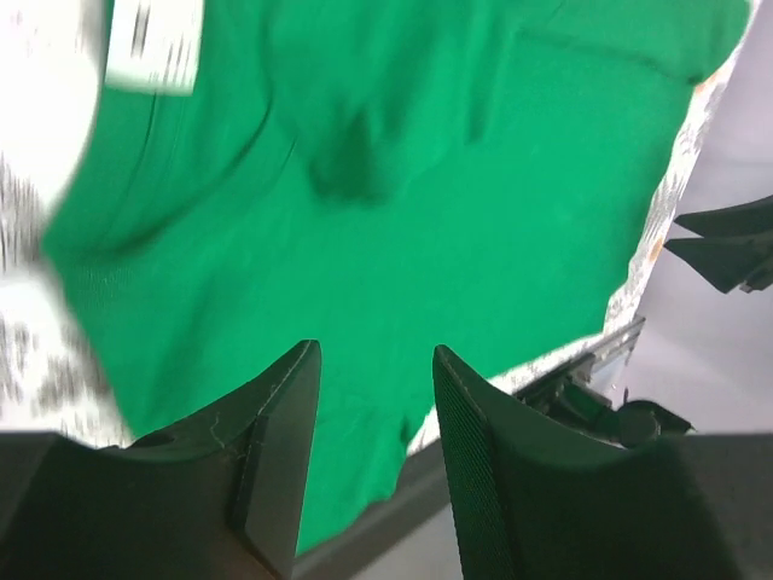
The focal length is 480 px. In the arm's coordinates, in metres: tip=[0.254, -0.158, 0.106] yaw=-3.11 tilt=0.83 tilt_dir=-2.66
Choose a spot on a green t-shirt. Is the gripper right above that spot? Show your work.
Green t-shirt: at (390, 212)
Going straight down, the gripper lands at: (230, 258)
Gap right in the picture ≈ 0.096 m
Gap up in the picture ≈ -0.004 m
Picture right, in the arm's axes = (cos(yaw), sin(yaw)) = (cos(-3.11), sin(-3.11)) = (-1.000, -0.032)
Picture up, in the arm's axes = (-sin(yaw), cos(yaw)) = (0.032, -1.000)
Move = gap right × picture right + gap up × picture up = 0.096 × (-1.000, -0.032) + (-0.004) × (0.032, -1.000) = (-0.096, 0.001) m
Goal = tip + move = (0.254, -0.158) + (-0.096, 0.001) = (0.158, -0.157) m
Distance to move = √((-0.096)² + 0.001²) = 0.096 m
Lined up (within 0.02 m)? 0.096 ≥ 0.02, so no
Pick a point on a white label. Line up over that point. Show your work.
White label: at (153, 48)
Going straight down, the gripper lands at: (230, 258)
Gap right in the picture ≈ -0.014 m
Gap up in the picture ≈ 0.081 m
Picture right, in the arm's axes = (cos(yaw), sin(yaw)) = (cos(-3.11), sin(-3.11)) = (-1.000, -0.032)
Picture up, in the arm's axes = (-sin(yaw), cos(yaw)) = (0.032, -1.000)
Move = gap right × picture right + gap up × picture up = -0.014 × (-1.000, -0.032) + 0.081 × (0.032, -1.000) = (0.017, -0.081) m
Goal = tip + move = (0.254, -0.158) + (0.017, -0.081) = (0.271, -0.239) m
Distance to move = √(0.017² + (-0.081)²) = 0.083 m
Lined up before the move (within 0.02 m)? 0.083 ≥ 0.02, so no
